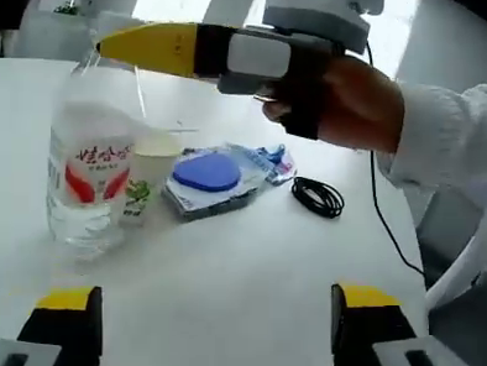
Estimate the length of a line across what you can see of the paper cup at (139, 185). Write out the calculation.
Physical size: about 9.7 cm
Edge pixels: (121, 222), (166, 133)
Size in pixels = sqrt((166 - 121)^2 + (222 - 133)^2) = 100 px
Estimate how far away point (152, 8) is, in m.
3.520
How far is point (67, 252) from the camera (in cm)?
17.8
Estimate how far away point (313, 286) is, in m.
0.254
